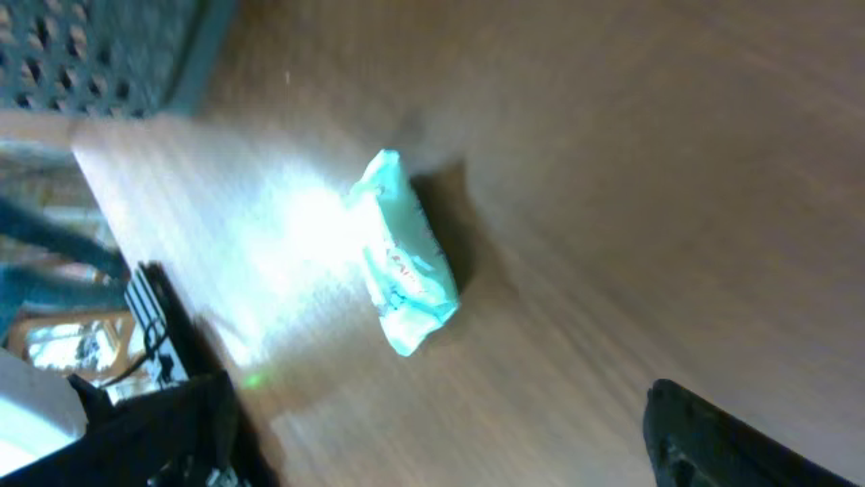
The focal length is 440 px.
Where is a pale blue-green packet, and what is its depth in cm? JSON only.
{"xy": [403, 263], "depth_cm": 28.0}
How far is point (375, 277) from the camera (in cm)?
30.1
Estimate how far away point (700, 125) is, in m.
0.221
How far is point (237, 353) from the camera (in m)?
0.457
